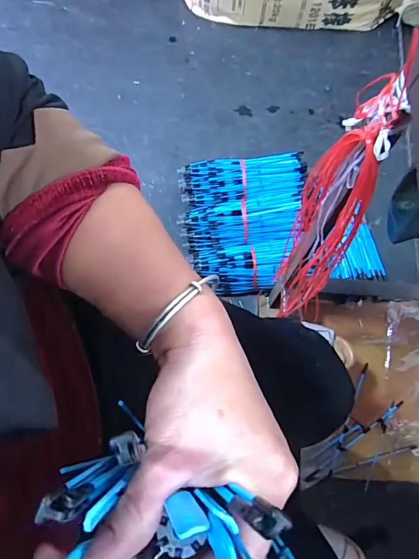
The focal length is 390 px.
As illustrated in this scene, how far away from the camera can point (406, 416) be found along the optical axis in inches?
37.97

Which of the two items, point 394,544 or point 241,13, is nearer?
point 394,544

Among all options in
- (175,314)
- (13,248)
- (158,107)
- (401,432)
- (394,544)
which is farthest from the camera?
(158,107)

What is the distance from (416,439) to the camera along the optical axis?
3.102 ft

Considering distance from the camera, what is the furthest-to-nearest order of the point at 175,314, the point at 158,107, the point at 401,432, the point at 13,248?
the point at 158,107 → the point at 401,432 → the point at 13,248 → the point at 175,314

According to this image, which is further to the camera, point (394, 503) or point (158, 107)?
point (158, 107)

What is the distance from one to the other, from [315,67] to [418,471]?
1216mm

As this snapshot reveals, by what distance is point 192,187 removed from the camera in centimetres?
103.3

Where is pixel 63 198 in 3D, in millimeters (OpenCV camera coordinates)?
(-78, -43, 210)

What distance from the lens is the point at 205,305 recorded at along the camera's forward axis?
0.20 m

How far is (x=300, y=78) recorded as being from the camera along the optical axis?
128.2cm

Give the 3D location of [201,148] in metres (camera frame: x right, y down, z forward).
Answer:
(-0.024, -0.399, 1.212)

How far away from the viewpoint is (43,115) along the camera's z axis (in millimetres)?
215

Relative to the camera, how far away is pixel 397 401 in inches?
38.48

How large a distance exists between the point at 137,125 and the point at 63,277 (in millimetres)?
1101

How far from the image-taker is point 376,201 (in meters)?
1.08

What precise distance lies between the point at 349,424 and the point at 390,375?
6.61 inches

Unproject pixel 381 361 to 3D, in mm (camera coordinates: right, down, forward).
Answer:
(445, 211, 1016)

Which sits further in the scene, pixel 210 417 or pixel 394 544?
pixel 394 544

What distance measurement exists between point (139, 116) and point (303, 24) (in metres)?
0.64

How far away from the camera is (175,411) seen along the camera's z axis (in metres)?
0.17

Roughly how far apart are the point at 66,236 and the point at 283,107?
46.90 inches
